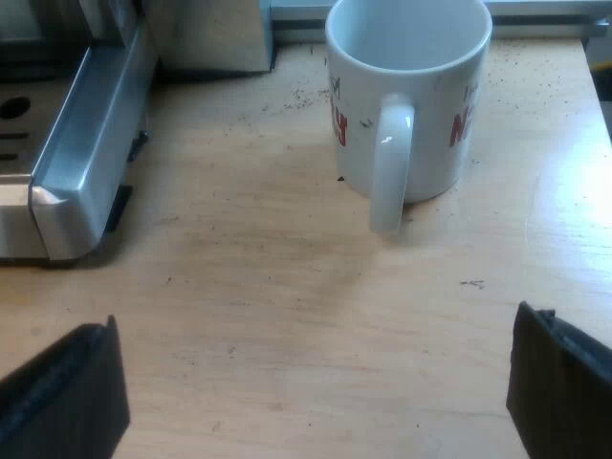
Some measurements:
Estimate how far from the lens the white mug @ (406,97) is. Tell me briefly. It's 10.8 inches away.
Roughly how far is the white mug @ (406,97) from the spot at (544,27) in the actual scene? Tell me briefly. About 8.1 inches, straight-line.
distance camera the spot at (16,243)
Tell me briefly. I'd say 12.2 inches.
How far from the camera would you say the spot at (544,27) is? Tell me briefly. I'd say 16.5 inches.
How far away does the spot at (136,361) sit from the point where this was shot? Tell me briefly. Somewhere near 11.6 inches.
